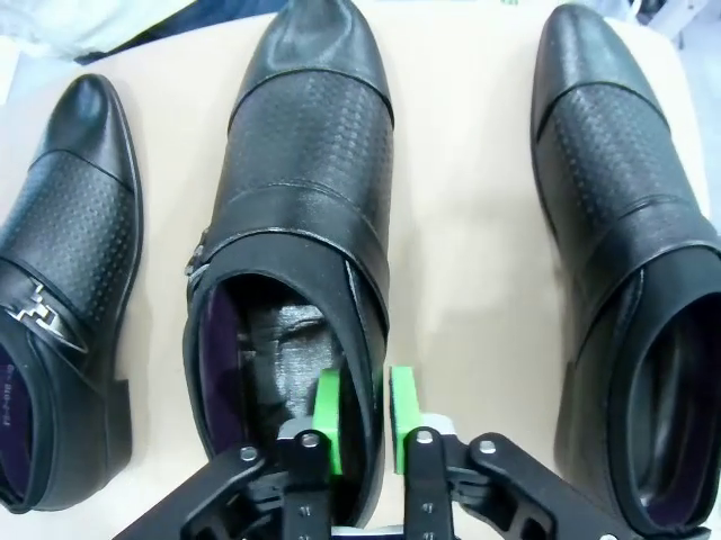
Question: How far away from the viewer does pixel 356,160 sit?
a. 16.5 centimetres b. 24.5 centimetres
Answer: a

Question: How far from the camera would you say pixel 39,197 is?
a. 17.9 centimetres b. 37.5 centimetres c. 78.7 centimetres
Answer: a

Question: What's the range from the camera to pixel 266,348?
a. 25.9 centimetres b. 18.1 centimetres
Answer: b

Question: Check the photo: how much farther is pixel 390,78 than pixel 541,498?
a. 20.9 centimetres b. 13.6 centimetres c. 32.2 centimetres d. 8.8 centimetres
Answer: b

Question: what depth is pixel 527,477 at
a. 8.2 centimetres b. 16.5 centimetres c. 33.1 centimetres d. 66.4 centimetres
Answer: a

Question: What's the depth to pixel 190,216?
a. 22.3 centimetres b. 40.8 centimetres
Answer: a

